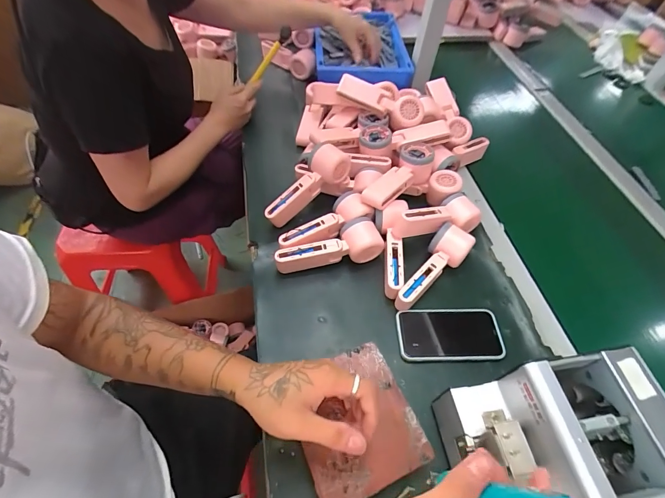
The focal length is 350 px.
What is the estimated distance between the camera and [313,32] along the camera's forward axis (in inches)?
31.40

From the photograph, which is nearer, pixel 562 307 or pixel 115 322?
pixel 115 322

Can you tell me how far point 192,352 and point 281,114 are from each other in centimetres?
62.0

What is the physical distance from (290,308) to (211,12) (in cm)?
70.5

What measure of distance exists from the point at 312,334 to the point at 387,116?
1.360 feet

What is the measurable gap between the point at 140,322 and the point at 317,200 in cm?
33.6

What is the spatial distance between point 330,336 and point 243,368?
0.524 feet

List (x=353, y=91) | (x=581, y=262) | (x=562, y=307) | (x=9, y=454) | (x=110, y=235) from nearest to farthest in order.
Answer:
1. (x=9, y=454)
2. (x=353, y=91)
3. (x=110, y=235)
4. (x=581, y=262)
5. (x=562, y=307)

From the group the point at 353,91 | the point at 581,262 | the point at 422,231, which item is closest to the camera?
the point at 422,231

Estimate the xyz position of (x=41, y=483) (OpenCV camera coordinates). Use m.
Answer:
(-0.218, 0.177, 0.265)

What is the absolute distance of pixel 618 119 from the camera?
3.337ft

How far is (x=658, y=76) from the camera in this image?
90.5cm

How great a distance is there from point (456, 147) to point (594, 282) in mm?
869

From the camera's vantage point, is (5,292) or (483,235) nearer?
(5,292)

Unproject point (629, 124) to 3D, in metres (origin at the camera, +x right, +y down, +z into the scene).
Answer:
(0.834, -0.350, 0.990)

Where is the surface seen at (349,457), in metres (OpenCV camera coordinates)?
(0.018, 0.225, 0.381)

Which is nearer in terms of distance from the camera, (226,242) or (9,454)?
(9,454)

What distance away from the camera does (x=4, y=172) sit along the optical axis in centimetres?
136.2

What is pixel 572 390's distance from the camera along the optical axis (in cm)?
40.0

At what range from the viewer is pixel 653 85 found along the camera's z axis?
922mm

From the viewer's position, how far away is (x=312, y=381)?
34.3 centimetres

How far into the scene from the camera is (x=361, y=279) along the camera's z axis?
559 millimetres

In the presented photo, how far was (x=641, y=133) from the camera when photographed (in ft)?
3.179
